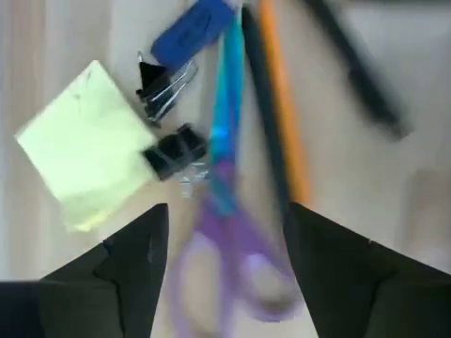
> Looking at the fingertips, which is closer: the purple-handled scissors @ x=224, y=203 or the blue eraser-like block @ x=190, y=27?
The purple-handled scissors sit closer.
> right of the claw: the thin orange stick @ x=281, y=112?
Yes.
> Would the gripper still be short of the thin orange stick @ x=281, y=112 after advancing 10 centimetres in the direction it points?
No.
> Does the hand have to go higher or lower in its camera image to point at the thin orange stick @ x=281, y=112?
Move the hand up.
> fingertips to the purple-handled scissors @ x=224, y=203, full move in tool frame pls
It's 0.2 centimetres to the right, 2.9 centimetres down and 7.2 centimetres forward in the gripper's frame.
